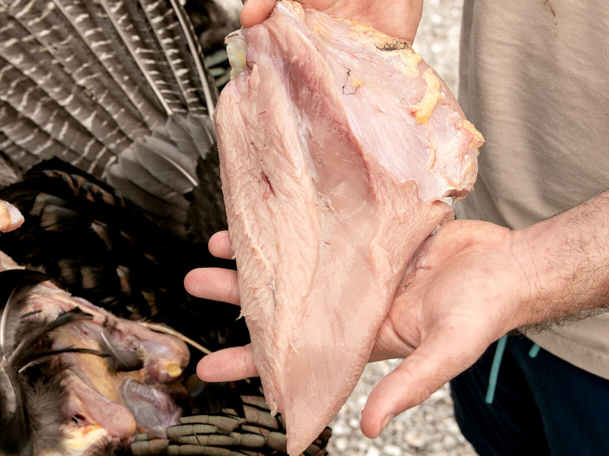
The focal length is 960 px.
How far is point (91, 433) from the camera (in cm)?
56.0
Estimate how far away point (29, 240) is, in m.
0.638
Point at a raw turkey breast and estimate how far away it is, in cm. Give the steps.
Position in the image: (330, 196)
Edges: (295, 455), (346, 20)
Apparent size = sqrt((346 - 295)^2 + (455 - 20)^2) = 438 px
Actual size: about 25.0 cm
Depth = focal length * actual size / apparent size = 960 * 25.0 / 438 = 54.8 cm
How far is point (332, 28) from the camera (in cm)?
58.7
